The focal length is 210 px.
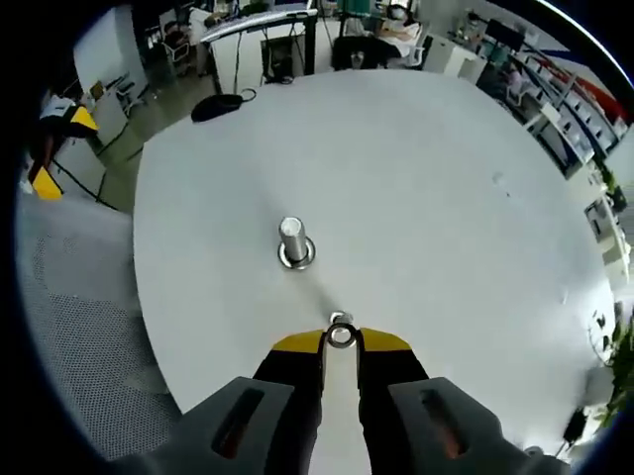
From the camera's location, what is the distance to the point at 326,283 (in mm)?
203

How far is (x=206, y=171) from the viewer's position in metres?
0.254

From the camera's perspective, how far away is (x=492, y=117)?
1.450 ft

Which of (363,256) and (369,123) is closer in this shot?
(363,256)

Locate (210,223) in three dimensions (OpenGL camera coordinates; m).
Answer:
(-0.144, 0.018, -0.221)

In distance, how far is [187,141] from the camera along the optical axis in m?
0.285

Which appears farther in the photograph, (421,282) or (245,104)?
(245,104)

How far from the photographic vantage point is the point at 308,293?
198mm

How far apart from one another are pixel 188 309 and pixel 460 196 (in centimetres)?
38.3

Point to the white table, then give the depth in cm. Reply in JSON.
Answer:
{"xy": [426, 178], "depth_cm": 27.4}

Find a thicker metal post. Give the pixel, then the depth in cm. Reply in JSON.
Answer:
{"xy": [292, 240], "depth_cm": 15.7}

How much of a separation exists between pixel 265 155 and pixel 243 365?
10.32 inches

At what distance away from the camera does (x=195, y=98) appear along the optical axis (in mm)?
1649

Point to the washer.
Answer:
(341, 337)

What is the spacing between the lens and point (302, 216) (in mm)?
232

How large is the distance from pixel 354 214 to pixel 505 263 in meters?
0.238

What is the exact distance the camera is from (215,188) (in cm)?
24.2

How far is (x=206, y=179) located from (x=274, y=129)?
135 millimetres

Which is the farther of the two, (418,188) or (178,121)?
(178,121)

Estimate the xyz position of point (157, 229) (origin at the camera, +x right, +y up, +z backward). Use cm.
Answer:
(-23.6, 1.2, -21.1)
